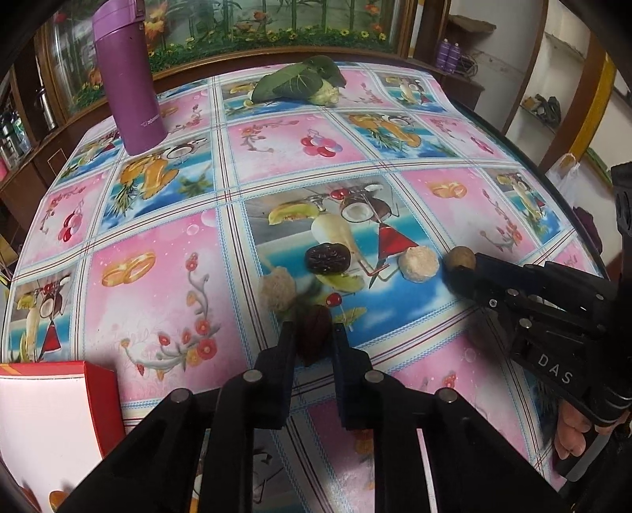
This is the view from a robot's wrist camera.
Q: Is the camera closer to the dark red date near <314, 329> than to the leafy vegetable near <300, 83>?
A: yes
Q: What's the front-to-back distance from the point at <354, 338> to the point at <320, 70>, relative to the camera in cm? Digits only.
A: 12.7
Q: Is the camera closer to the point at <324, 272> than to the point at <505, 323>?
A: no
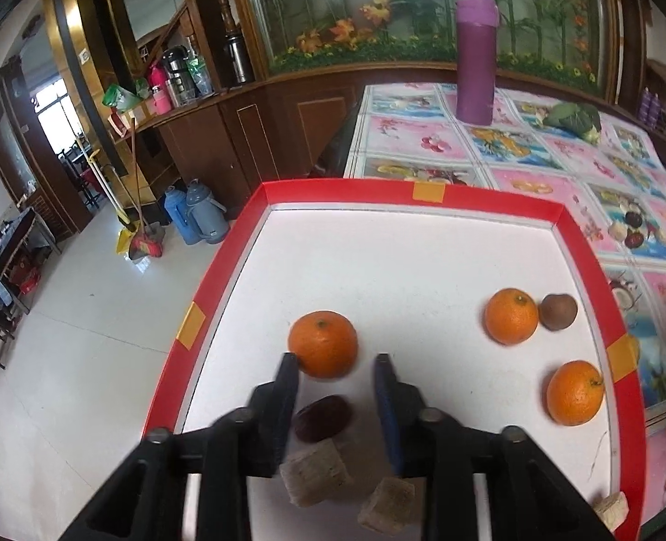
Q: Is the camera closer to the tablecloth near <515, 178> than to the point at <332, 405>?
A: no
Q: What's the front-to-back distance from the point at <338, 367> to the point at <147, 303>, relative to the camera in cm? Digits only.
A: 120.9
Q: Is the camera closer to the point at <165, 156> than to the point at <327, 270>?
A: no
